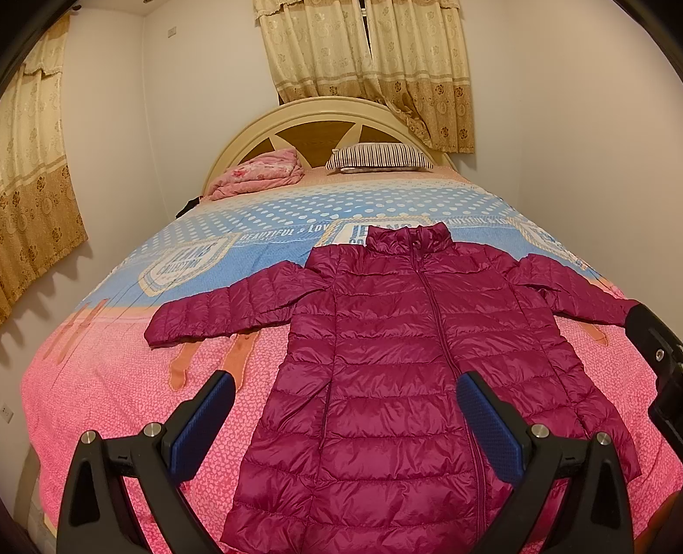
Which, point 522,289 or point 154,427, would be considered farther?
point 522,289

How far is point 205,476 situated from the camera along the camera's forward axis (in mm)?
205

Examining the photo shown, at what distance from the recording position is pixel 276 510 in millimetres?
176

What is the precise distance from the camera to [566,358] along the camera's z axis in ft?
0.84

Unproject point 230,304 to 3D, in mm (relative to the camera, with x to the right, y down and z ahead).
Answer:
(-208, 50, 469)

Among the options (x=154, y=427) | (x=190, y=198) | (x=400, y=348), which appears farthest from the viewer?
(x=190, y=198)

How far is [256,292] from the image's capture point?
0.47 meters

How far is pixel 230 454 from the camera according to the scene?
23.3 centimetres

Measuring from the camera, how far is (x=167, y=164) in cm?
180.8

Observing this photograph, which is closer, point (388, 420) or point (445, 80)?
point (388, 420)

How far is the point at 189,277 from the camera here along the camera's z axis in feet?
2.01

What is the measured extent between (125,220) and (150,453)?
7.353ft

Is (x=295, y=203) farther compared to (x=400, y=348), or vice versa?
(x=295, y=203)

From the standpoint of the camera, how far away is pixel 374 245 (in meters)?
0.58

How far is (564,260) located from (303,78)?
74.17 inches

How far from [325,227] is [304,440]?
2.045 feet

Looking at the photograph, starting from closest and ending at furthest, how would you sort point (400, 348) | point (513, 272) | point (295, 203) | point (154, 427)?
point (154, 427), point (400, 348), point (513, 272), point (295, 203)

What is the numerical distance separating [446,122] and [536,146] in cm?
71.3

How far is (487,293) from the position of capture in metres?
0.41

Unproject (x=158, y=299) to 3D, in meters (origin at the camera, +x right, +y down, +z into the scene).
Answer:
(-0.441, 0.048, 0.536)

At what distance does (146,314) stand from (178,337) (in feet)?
0.59

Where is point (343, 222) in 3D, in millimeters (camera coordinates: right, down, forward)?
(6, -164, 797)

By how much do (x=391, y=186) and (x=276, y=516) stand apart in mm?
1225
